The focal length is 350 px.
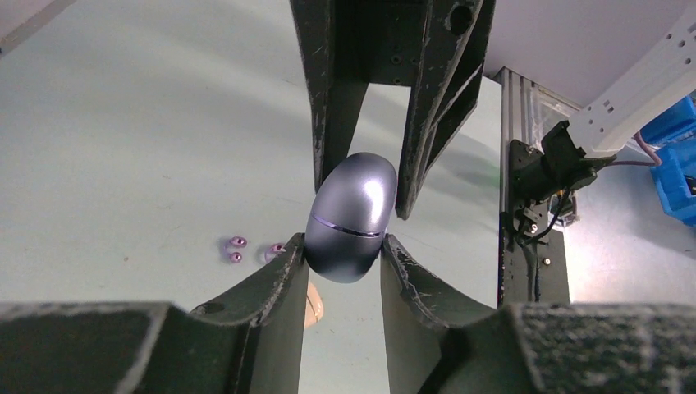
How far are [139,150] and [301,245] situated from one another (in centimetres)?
38.8

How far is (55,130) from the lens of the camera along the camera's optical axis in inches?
15.98

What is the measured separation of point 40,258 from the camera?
0.344 meters

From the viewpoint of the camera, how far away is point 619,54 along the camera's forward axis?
2.276 feet

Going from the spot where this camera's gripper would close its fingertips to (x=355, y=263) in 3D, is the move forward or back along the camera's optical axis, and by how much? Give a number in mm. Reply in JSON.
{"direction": "back", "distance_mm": 28}

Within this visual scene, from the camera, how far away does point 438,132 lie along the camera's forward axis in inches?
6.78

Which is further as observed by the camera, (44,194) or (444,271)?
(444,271)

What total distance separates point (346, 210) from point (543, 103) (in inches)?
31.19

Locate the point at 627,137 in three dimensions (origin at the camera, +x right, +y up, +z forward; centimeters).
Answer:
(34.9, 7.6, 44.1)

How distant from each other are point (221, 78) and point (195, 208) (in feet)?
0.695

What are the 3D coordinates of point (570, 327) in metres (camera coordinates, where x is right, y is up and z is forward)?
(0.021, -0.012, 0.033)

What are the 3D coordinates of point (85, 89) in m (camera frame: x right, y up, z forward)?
(-0.334, 0.136, 0.441)

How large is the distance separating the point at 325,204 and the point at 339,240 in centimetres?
1.3

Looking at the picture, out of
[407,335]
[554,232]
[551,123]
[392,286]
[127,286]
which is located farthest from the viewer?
[551,123]

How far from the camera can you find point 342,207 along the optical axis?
0.392ft

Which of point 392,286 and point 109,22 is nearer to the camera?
point 392,286

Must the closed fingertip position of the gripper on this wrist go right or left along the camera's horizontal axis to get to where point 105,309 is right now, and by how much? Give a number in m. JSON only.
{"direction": "left", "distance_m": 0.022}

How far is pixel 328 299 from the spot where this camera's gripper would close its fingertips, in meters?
0.288

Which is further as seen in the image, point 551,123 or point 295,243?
point 551,123

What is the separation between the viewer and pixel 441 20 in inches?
4.99

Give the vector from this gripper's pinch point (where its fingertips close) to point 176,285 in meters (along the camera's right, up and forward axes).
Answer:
(-0.183, -0.074, 0.223)

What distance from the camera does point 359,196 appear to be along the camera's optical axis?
12.1 cm

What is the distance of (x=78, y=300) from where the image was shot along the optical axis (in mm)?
339

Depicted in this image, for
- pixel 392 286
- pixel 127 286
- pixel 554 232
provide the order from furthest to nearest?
1. pixel 554 232
2. pixel 127 286
3. pixel 392 286

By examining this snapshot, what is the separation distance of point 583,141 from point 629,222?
1.039ft

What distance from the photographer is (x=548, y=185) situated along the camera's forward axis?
21.74 inches

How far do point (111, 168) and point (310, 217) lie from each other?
0.385m
